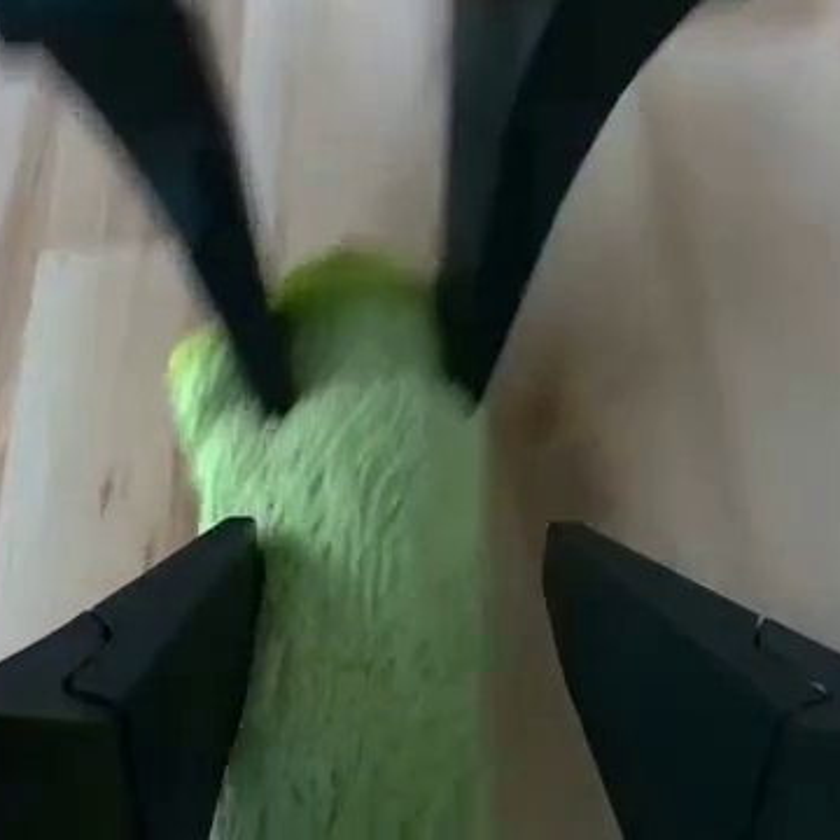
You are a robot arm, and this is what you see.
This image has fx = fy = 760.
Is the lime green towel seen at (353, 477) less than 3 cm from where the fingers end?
Yes
